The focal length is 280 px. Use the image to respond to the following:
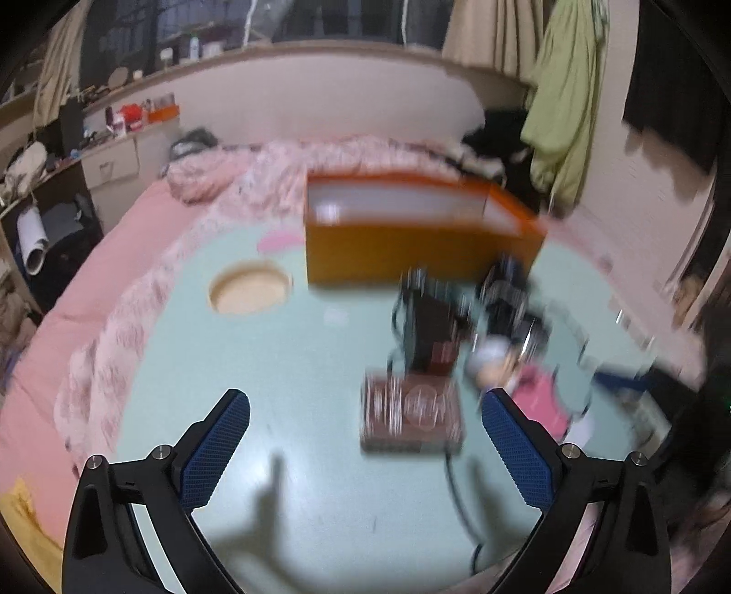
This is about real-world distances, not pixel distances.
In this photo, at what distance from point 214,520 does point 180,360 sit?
124mm

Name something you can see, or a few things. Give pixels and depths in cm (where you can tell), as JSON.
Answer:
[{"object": "pink quilt", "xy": [219, 169]}, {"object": "card box", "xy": [411, 418], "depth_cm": 15.3}, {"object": "hanging green garment", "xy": [564, 92]}]

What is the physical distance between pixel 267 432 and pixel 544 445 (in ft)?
0.513

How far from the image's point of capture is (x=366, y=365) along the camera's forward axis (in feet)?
0.671

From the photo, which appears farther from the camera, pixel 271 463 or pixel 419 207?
pixel 419 207

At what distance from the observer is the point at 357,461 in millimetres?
152

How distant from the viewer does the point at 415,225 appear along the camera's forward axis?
23.1cm

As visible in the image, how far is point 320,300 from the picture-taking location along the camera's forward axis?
9.86 inches

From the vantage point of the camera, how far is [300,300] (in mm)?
248

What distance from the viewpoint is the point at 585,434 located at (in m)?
0.151

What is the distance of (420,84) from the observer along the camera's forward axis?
106.1 cm

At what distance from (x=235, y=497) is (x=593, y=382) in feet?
0.988

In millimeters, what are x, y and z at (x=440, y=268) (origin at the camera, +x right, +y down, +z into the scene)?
(74, -33, 264)

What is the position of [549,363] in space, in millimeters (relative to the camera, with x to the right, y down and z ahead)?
(167, 55, 208)

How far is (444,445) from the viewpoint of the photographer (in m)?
0.150

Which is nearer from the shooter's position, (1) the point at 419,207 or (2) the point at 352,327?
(2) the point at 352,327

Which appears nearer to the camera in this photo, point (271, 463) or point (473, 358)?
point (271, 463)

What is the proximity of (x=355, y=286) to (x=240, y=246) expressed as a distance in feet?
0.497
